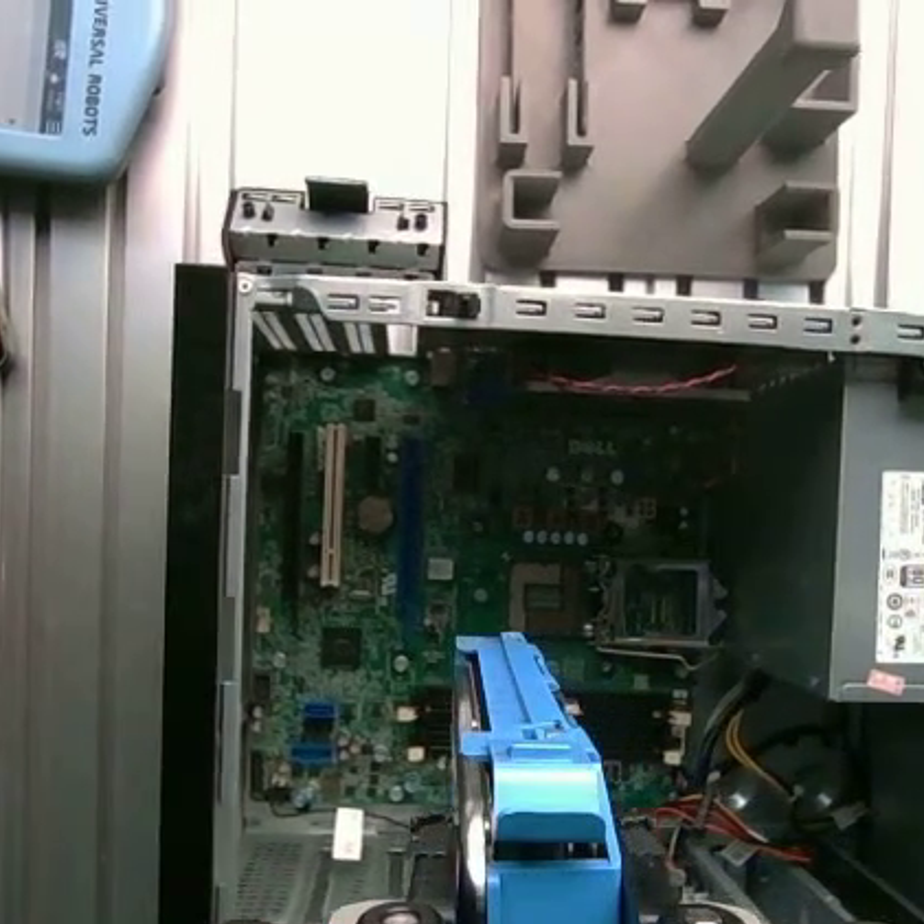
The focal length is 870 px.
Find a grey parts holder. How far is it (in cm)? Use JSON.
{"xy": [659, 132], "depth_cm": 48.9}
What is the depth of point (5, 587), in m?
0.474
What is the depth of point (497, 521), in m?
0.479
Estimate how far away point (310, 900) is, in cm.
39.9
